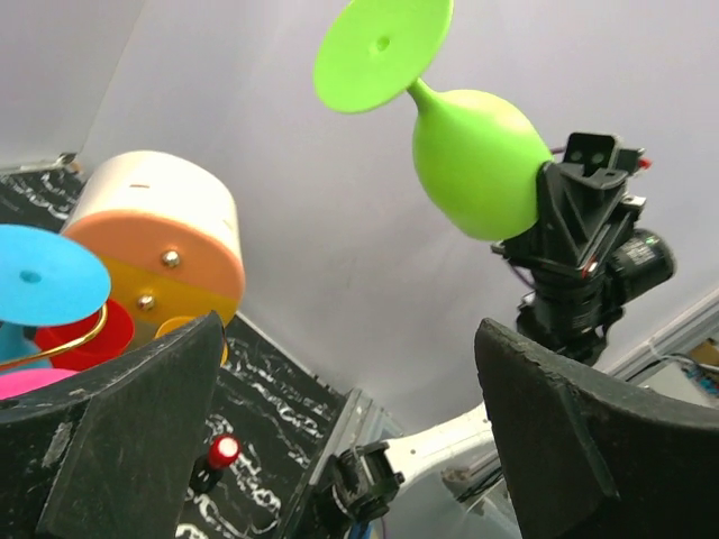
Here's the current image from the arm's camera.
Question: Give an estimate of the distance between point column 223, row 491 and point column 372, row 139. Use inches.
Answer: 21.8 in.

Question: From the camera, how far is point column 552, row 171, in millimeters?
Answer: 271 mm.

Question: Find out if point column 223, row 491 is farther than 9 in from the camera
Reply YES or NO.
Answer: YES.

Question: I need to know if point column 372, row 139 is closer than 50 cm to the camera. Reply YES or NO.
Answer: NO.

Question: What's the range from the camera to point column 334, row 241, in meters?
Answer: 0.791 m.

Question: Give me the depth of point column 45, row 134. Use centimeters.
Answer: 79.8 cm.

